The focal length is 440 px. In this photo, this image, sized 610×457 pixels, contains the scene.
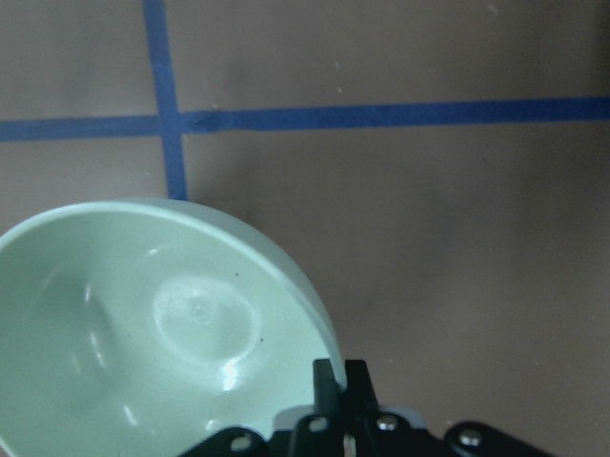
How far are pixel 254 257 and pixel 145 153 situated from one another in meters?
0.10

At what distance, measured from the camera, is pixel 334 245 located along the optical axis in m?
0.22

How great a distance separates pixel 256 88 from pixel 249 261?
0.270ft

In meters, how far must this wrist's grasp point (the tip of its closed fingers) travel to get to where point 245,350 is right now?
0.06

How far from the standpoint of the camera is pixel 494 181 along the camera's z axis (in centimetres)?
20.5

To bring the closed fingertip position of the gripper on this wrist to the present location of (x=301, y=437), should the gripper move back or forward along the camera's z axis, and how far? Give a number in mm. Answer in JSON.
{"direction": "back", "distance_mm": 51}

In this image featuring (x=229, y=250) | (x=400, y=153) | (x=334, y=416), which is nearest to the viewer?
(x=334, y=416)

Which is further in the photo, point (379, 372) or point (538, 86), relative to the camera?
point (379, 372)

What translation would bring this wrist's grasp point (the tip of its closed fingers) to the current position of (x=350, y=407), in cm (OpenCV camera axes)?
(0.1, -0.7, -3.2)

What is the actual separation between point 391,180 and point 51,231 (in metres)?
0.14

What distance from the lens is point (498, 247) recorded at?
8.38 inches

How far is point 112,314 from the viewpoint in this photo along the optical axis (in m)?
0.19

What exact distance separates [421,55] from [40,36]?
6.99 inches

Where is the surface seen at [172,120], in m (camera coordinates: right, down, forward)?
(-0.066, -0.050, 0.211)

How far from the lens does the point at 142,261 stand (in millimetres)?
188

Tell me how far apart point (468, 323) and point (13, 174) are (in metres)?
0.24

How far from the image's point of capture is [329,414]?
0.392ft

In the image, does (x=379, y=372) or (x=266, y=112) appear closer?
(x=266, y=112)

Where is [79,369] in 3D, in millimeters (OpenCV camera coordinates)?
(-98, 61, 186)

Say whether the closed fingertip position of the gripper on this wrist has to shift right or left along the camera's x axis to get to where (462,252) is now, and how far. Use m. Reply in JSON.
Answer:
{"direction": "right", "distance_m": 0.063}

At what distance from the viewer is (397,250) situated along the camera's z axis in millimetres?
217

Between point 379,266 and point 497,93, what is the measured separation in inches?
3.77

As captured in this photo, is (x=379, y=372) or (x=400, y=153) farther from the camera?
(x=379, y=372)

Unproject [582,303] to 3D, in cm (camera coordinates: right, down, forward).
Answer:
(13.4, 3.8, 21.6)

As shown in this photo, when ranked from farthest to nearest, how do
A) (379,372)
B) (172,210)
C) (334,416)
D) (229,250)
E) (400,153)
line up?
(379,372)
(400,153)
(229,250)
(172,210)
(334,416)

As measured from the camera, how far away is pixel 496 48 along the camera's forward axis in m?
0.19

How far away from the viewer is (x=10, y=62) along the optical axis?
0.691 ft
